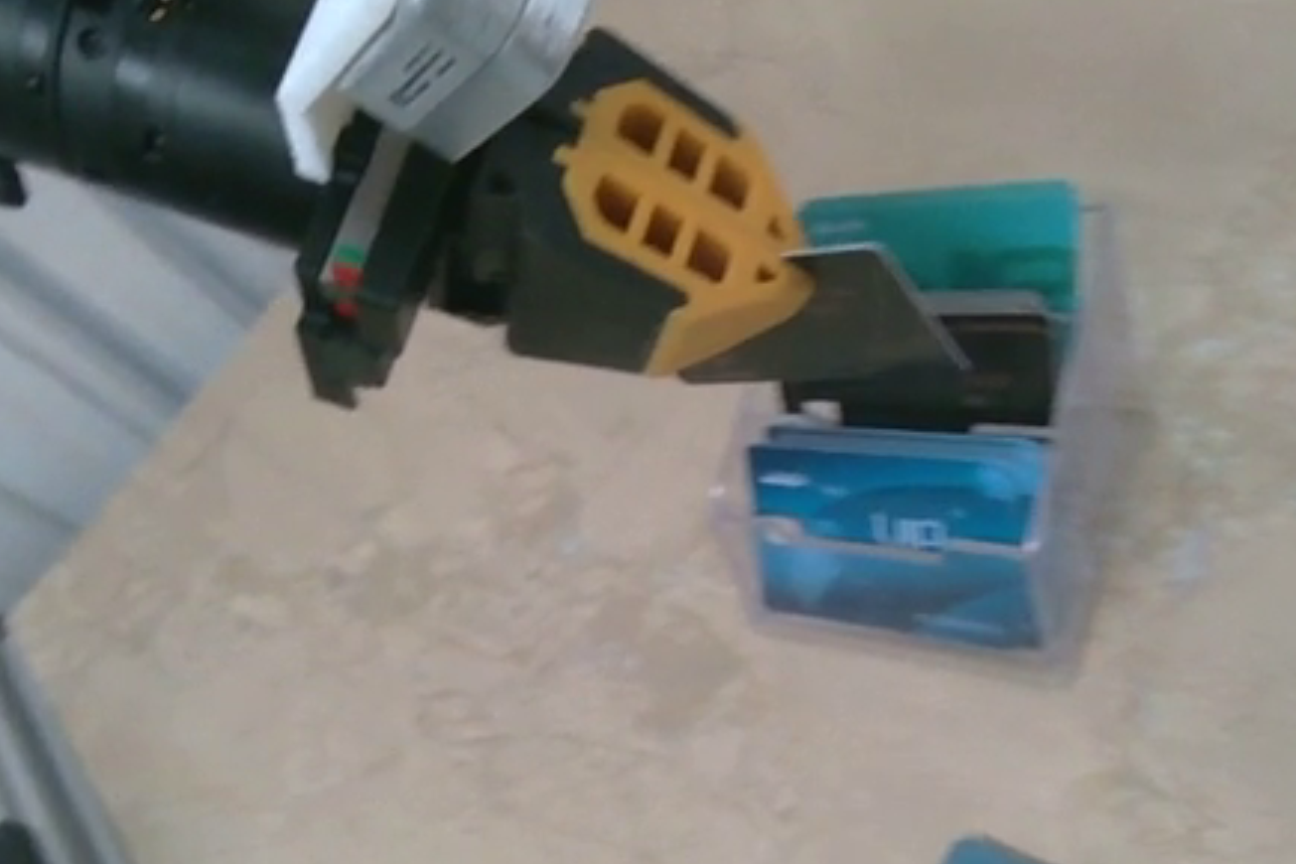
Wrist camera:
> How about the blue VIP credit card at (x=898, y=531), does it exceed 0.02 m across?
yes
